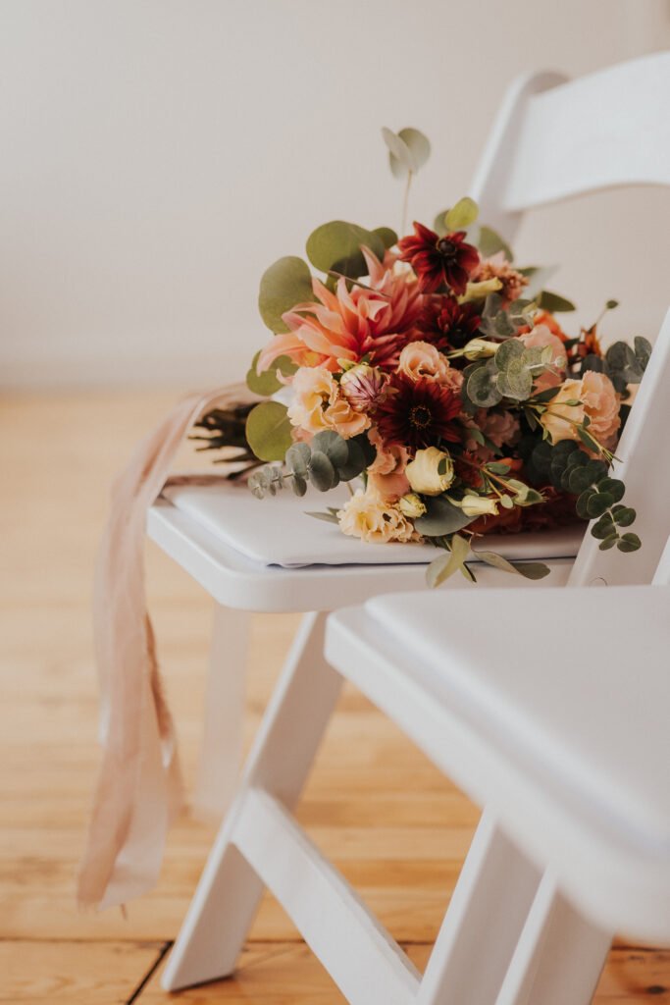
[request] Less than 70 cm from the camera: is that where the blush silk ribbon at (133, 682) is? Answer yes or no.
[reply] No.
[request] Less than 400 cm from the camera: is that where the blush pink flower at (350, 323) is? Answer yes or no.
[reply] Yes.
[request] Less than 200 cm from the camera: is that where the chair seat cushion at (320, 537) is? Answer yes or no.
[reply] Yes.
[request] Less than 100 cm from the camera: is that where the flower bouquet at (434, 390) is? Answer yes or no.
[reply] No.
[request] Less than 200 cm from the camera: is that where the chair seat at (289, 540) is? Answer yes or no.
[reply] Yes.
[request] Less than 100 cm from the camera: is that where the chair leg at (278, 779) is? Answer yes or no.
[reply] No.
